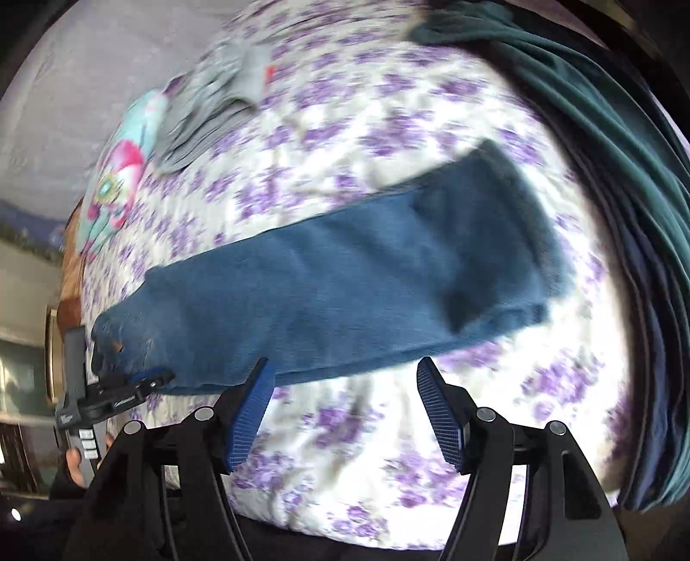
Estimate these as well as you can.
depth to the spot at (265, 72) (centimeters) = 29.8
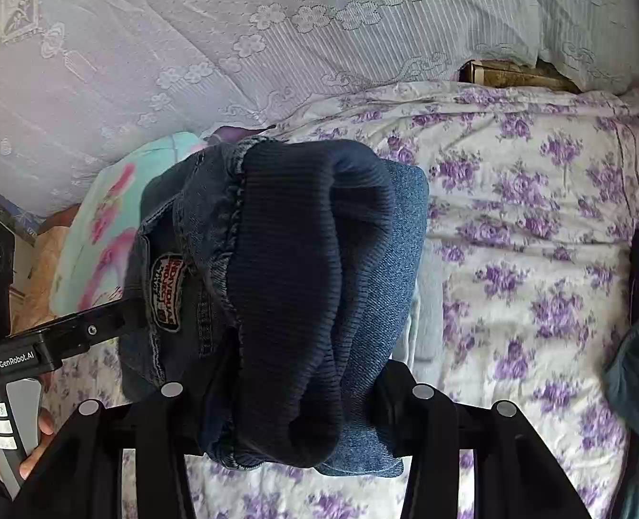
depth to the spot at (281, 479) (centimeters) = 28.0
